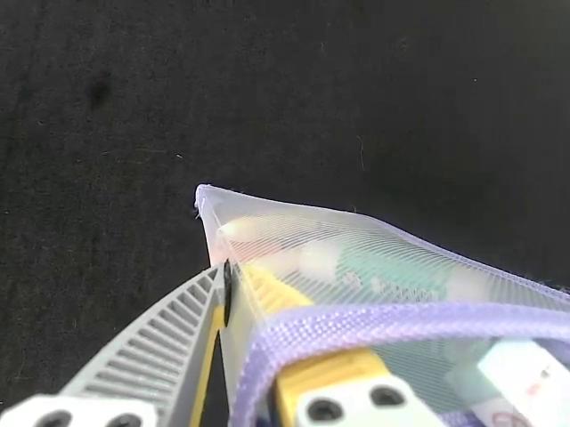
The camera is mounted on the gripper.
How far does the spot at [460, 62] lie from the point of view of this shot? Tell me briefly.
Answer: 315 millimetres, roughly.
Can you tell how much farther the camera is from the spot at [380, 110] than from the spot at [301, 397]? Tell me briefly.
Answer: by 225 millimetres
Is the spot at [345, 65] nearer than 100 millimetres to the camera or not? Yes or no?
Answer: No.
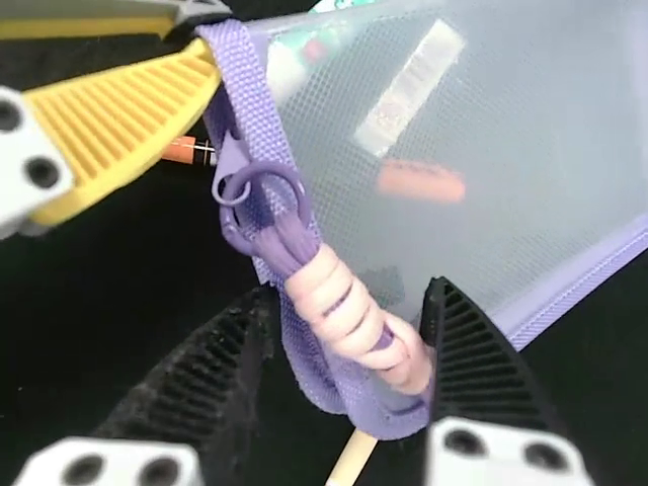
How far does the spot at [451, 457] lie from the point of view of this shot? Tell me briefly.
Answer: 76 millimetres, roughly.
Is the pink tag at [354, 328] nearer than 180 millimetres to the camera or not? Yes or no?
Answer: Yes.
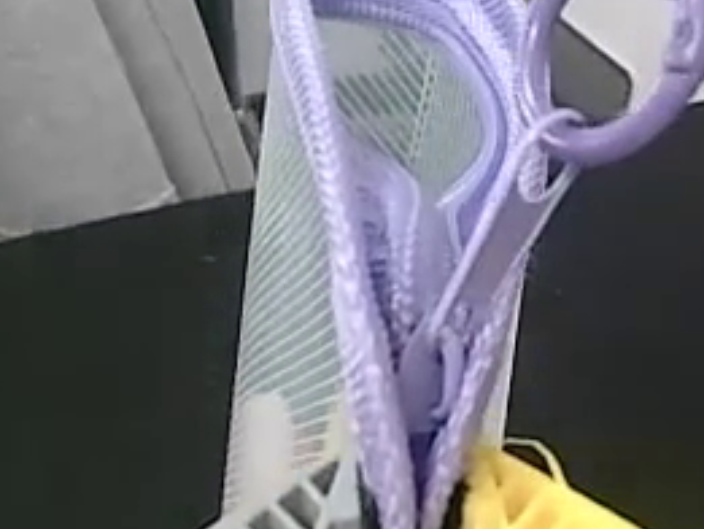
How far does the spot at [168, 484] lie from the point of view of this shot? Tell me briefly.
Answer: 390 millimetres, roughly.
Is the spot at [219, 157] nearer than 290 millimetres to the camera or not? Yes or no?
Answer: No.
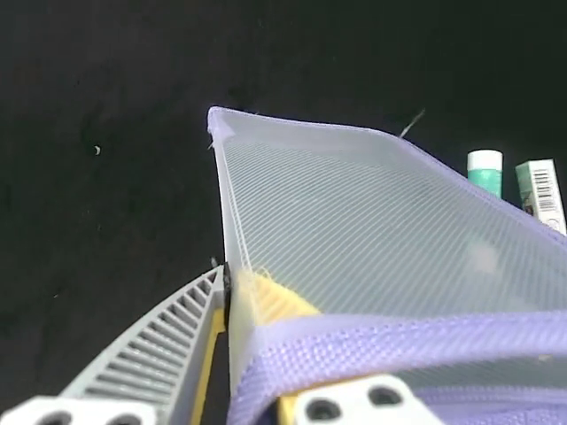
How far does the spot at [151, 340] lie from the point of view of this shot? Tell me briefly.
Answer: 94 millimetres, roughly.
Is the spot at [336, 120] nearer than 500 millimetres to the camera or not? Yes or no?
Answer: Yes.
